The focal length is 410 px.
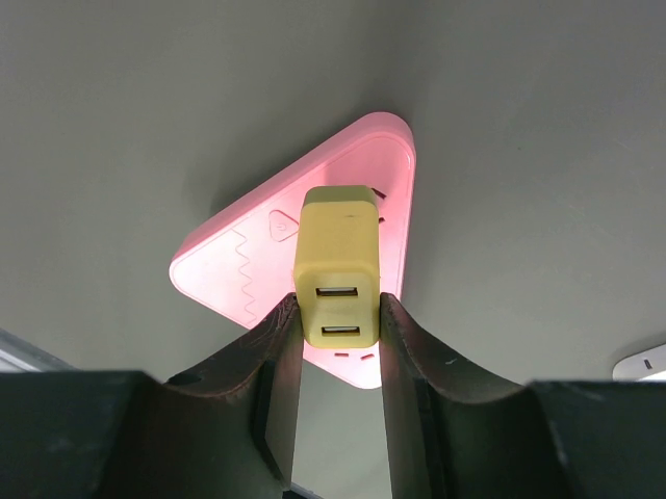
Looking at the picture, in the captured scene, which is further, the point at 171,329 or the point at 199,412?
the point at 171,329

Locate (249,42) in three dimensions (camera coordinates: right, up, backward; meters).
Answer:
(-0.041, 0.096, -0.186)

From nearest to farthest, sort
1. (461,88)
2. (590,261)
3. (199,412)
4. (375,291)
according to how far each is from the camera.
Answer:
(199,412)
(375,291)
(461,88)
(590,261)

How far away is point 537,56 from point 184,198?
0.196 metres

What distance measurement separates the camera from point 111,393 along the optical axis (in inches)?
1.36

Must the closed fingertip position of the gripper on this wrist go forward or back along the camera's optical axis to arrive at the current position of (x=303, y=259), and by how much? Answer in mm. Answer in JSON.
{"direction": "back", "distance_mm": 20}

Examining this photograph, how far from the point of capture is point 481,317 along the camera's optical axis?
0.231m

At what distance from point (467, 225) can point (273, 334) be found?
12.9 centimetres

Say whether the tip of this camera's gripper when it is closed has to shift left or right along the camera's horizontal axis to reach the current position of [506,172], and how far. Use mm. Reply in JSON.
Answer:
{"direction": "right", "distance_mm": 76}

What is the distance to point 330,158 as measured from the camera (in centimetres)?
16.8

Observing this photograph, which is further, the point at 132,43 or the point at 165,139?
the point at 165,139

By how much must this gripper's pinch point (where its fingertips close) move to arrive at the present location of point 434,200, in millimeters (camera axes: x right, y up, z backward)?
(47, 44, -52)

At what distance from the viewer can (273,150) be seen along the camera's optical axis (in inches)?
8.31

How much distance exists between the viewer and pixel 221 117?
21.0 cm

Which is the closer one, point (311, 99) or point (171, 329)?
point (311, 99)

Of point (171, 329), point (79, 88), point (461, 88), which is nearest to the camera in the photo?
point (461, 88)

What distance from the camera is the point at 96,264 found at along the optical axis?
11.71 inches

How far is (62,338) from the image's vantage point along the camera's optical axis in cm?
36.5

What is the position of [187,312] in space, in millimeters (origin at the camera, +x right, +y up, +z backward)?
(-111, -46, -298)

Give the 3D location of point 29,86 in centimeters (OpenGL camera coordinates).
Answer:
(-17.8, 9.4, -23.2)

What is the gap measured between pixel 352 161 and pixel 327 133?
0.129 feet

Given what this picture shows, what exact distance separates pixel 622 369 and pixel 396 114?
0.599 ft

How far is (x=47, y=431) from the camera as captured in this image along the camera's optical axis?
0.032m

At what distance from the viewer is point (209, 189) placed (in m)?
0.235

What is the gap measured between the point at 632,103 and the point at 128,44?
230mm

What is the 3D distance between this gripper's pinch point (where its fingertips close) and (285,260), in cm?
5.3

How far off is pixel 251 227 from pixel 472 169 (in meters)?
0.106
